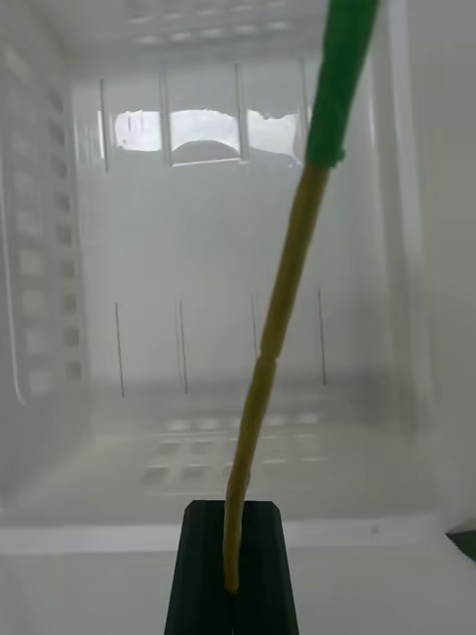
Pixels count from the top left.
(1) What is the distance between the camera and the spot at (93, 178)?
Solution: Looking through the camera, the spot at (93, 178) is about 30.8 cm away.
